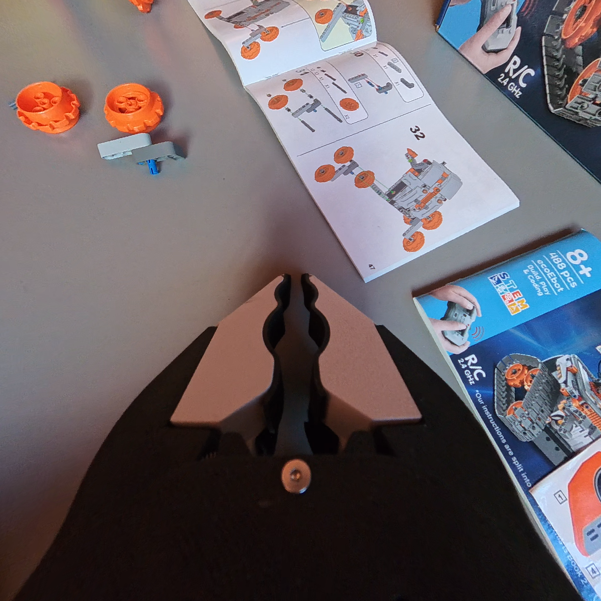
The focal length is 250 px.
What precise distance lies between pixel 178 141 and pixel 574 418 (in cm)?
29.7

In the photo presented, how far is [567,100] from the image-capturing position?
17.1cm

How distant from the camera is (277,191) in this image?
174 mm

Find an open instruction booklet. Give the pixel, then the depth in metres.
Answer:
[374,156], 0.182 metres

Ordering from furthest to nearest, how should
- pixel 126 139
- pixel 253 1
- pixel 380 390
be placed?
pixel 253 1 → pixel 126 139 → pixel 380 390

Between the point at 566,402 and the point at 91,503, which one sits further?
the point at 566,402

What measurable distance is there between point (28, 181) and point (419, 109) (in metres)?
0.286

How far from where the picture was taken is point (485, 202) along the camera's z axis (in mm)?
172

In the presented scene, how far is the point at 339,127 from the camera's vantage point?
0.611 feet

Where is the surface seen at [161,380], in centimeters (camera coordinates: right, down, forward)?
(-4.1, 2.4, 7.5)

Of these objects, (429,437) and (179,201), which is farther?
(179,201)

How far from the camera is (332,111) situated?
18.9 cm

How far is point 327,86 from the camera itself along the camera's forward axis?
19.4 cm

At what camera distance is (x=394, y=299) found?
15.3 cm

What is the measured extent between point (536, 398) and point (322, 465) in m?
0.147

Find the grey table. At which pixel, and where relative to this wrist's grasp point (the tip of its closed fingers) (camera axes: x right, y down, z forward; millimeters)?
[130,243], offset (-107, -23, 8)

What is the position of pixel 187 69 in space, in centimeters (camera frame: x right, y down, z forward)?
(-9.3, -19.0, 20.7)

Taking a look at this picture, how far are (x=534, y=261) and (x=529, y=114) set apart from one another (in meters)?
0.129

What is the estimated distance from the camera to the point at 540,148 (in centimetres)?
18.6
